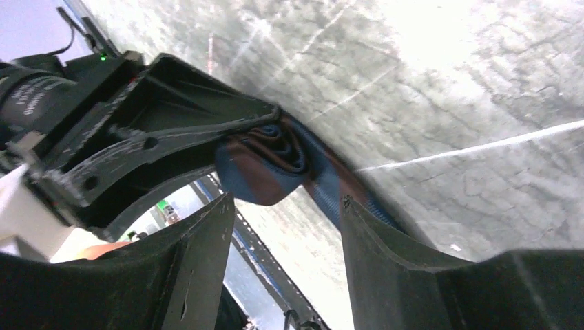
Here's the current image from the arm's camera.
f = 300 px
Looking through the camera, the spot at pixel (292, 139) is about eight inches away.
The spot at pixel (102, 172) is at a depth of six inches.
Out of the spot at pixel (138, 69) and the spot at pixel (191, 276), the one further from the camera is the spot at pixel (138, 69).
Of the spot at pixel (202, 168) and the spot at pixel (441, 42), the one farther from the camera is the spot at pixel (202, 168).
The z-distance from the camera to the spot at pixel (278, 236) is thirteen inches.
